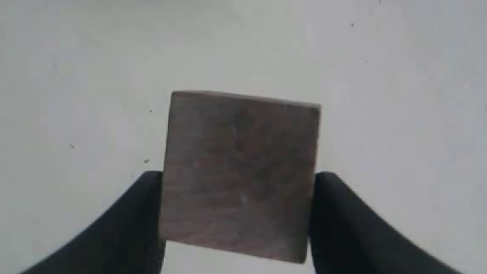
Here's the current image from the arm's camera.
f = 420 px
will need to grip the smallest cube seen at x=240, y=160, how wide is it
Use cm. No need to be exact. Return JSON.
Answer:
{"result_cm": 4}
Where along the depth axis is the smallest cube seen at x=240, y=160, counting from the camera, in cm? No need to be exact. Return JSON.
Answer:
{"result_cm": 11}
